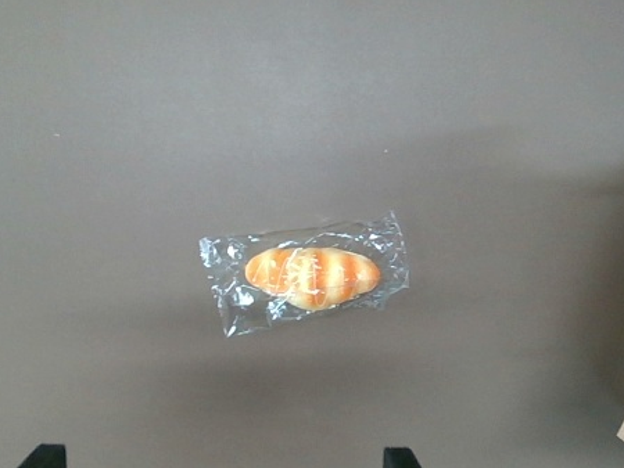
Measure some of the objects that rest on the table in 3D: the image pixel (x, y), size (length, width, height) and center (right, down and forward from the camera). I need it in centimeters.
1. plastic wrapped bread: [260, 281]; [19.8, 9.9, 3.2]; [-0.4, 4.0, 53.0] cm

